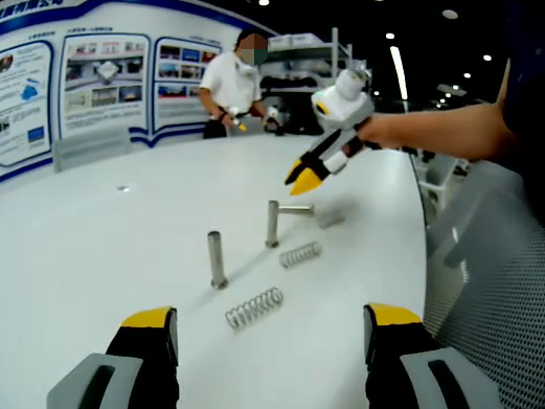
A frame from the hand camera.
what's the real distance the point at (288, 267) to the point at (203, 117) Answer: Approx. 2.641m
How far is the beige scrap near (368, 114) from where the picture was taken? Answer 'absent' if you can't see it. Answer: absent
